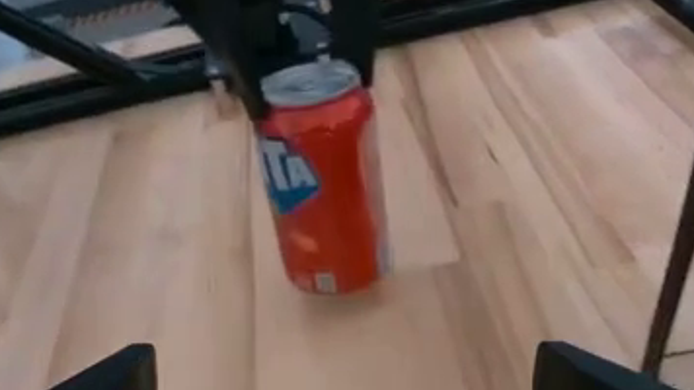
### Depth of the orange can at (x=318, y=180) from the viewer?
around 13.0 inches

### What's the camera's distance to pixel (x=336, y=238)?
around 13.7 inches

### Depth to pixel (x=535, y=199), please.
around 17.6 inches

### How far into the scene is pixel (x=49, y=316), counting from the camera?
around 16.6 inches

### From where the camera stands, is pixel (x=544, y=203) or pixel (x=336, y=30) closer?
pixel (x=336, y=30)

